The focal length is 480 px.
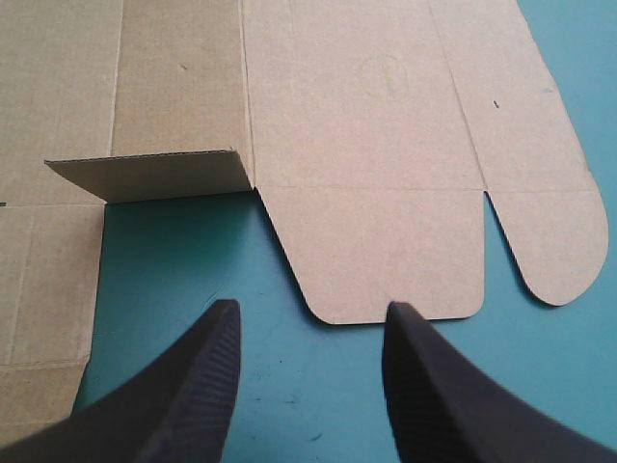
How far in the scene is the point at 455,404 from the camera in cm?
7.5

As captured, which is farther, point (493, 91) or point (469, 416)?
point (493, 91)

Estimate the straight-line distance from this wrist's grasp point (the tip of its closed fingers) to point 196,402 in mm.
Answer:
47

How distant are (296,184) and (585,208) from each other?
9.10 inches

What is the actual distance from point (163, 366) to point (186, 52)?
0.358 meters

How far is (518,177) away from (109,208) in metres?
0.312

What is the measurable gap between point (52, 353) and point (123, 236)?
81 millimetres

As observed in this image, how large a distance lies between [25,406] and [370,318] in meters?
0.200

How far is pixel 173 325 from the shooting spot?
0.972 ft

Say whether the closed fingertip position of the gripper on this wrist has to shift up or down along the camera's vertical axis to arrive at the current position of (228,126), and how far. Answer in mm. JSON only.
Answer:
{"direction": "up", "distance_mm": 95}

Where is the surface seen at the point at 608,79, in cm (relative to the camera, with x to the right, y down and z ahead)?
(28.8, -12.4, 45.9)

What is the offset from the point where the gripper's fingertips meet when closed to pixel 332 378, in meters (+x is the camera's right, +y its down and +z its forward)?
(0.014, 0.072, 0.173)

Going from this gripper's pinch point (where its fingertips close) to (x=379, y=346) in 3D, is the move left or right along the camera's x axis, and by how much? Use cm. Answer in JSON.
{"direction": "right", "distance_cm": 4.5}

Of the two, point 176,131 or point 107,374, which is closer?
point 107,374

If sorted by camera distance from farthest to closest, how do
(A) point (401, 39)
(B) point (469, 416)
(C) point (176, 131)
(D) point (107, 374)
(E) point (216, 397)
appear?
(A) point (401, 39)
(C) point (176, 131)
(D) point (107, 374)
(E) point (216, 397)
(B) point (469, 416)

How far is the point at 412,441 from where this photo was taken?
9.6 cm

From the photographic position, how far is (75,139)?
0.348 metres

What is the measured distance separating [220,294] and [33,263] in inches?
4.64

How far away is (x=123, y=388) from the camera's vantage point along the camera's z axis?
79 mm

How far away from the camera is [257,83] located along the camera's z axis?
39.4 centimetres

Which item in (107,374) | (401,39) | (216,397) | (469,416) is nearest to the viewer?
(469,416)

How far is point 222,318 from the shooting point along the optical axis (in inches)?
4.10

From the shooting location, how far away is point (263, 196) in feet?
1.126

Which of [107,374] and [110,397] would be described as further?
[107,374]

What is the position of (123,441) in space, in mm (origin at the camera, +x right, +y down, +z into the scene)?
(-24, 30, 63)

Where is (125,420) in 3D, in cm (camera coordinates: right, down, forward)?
(-2.6, 3.0, 6.9)

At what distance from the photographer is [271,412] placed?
0.923 feet
